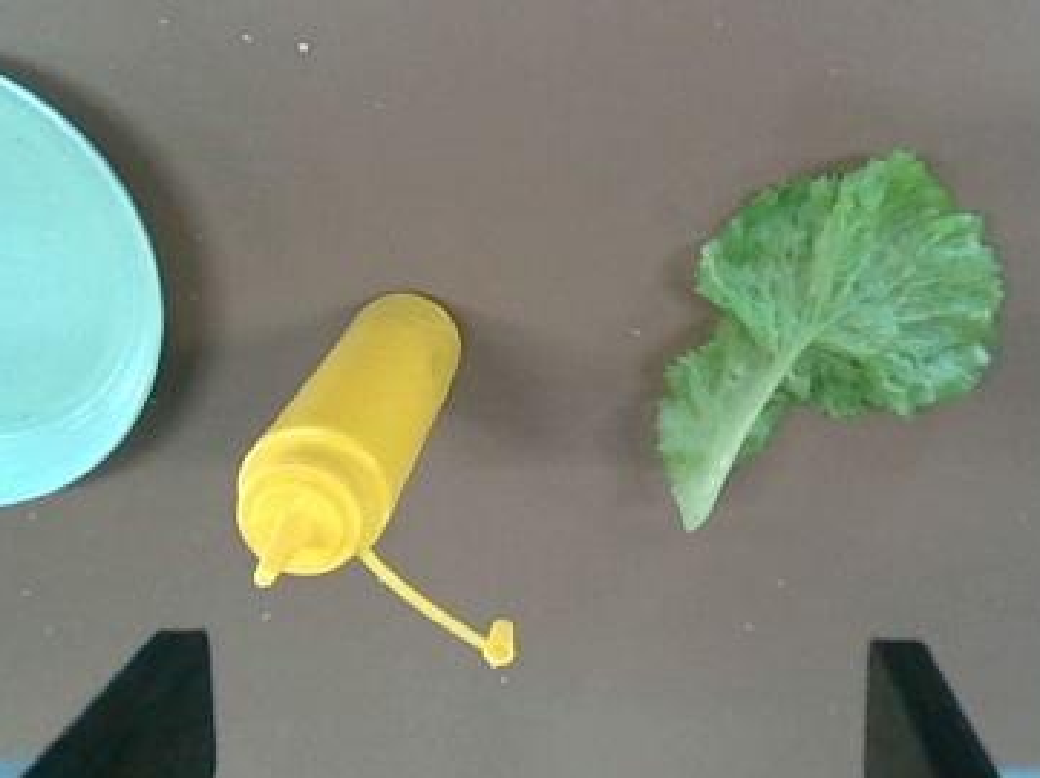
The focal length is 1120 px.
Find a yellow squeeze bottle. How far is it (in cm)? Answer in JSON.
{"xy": [324, 476], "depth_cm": 32.6}
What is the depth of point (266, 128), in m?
0.448
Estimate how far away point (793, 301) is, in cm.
44.9
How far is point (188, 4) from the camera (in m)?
0.433
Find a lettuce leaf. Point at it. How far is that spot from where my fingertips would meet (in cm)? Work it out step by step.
Where the fingertips would meet: at (550, 664), depth ≈ 16.4 cm
Lettuce leaf: at (851, 283), depth ≈ 44.5 cm
Ahead = object depth - fingertip depth = 44.5 - 16.4 = 28.1 cm
Right of the fingertips ≈ 10.1 cm
Down from the fingertips ≈ -5.0 cm
Straight-line distance = sqrt(ahead^2 + right^2 + down^2) = sqrt(28.1^2 + 10.1^2 + (-5.0)^2) = 30.3 cm
